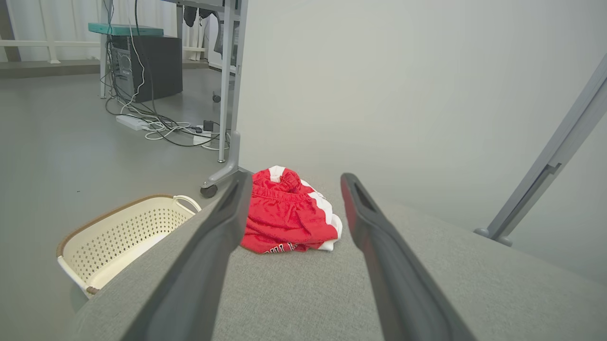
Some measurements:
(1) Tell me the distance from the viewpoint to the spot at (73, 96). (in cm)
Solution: 173.2 centimetres
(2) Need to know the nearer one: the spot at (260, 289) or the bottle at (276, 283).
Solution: No bottle in view, so I can't say.
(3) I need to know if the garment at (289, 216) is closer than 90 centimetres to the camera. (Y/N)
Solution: Y
